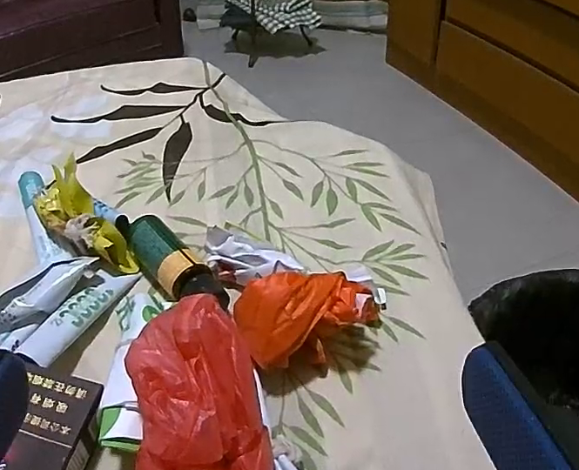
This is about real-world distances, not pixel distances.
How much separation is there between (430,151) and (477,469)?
140.8cm

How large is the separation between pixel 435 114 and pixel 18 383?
1733mm

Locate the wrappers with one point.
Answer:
(27, 318)

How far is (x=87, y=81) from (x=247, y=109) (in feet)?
0.585

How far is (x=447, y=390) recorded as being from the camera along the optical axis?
0.733 feet

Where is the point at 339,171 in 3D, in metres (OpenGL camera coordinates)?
(0.034, 0.042, -0.352)

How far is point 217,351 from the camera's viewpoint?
0.173 meters

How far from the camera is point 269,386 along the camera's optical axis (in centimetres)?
22.9

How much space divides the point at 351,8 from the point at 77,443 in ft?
7.574

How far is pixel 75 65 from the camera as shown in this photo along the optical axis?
167.4 centimetres

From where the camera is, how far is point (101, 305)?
0.248 meters

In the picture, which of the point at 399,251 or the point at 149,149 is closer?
the point at 399,251

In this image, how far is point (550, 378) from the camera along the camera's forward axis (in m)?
0.466

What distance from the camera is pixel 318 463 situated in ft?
0.646

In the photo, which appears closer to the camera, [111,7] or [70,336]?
[70,336]

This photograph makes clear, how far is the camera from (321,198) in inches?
13.00

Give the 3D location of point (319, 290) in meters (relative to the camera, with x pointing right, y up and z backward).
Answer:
(0.013, -0.023, -0.226)

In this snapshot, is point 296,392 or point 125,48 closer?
point 296,392
